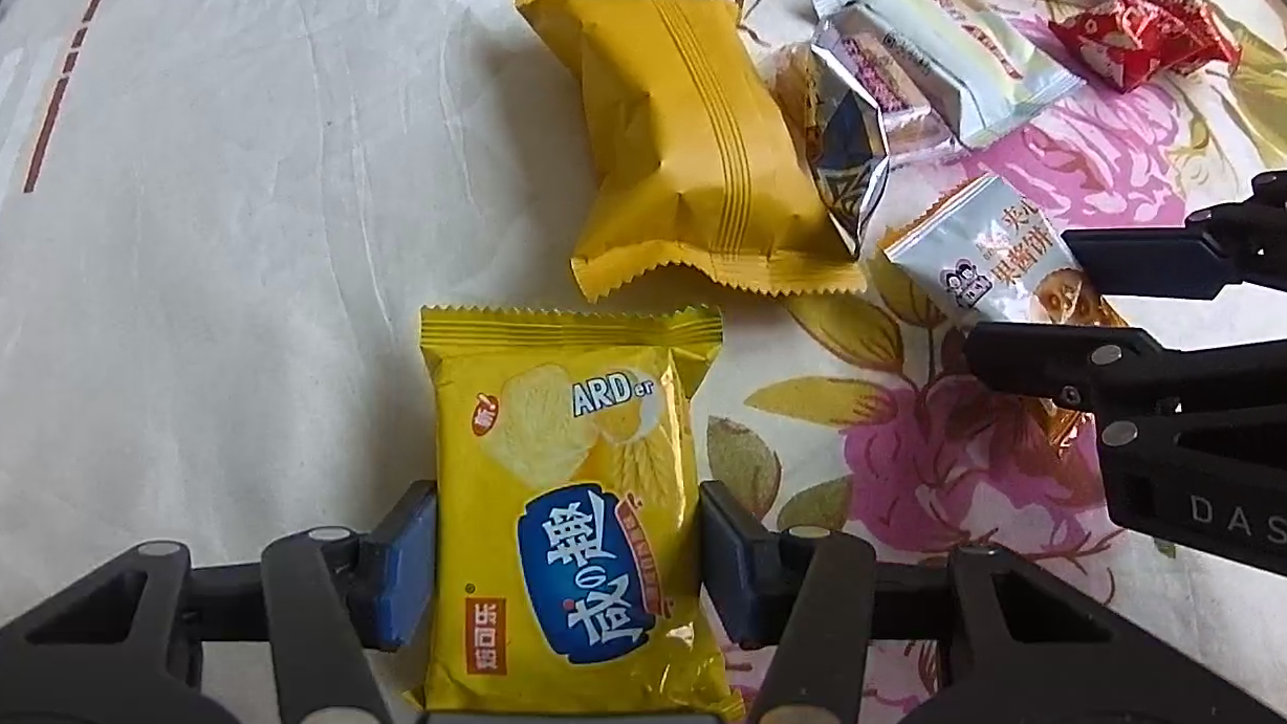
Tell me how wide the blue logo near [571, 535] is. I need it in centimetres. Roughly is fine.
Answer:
approximately 2 centimetres
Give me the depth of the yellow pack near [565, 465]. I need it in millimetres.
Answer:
approximately 143 millimetres
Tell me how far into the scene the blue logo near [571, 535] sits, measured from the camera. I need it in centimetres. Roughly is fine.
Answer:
approximately 14 centimetres
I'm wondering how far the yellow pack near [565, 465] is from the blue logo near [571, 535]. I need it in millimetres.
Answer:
approximately 13 millimetres
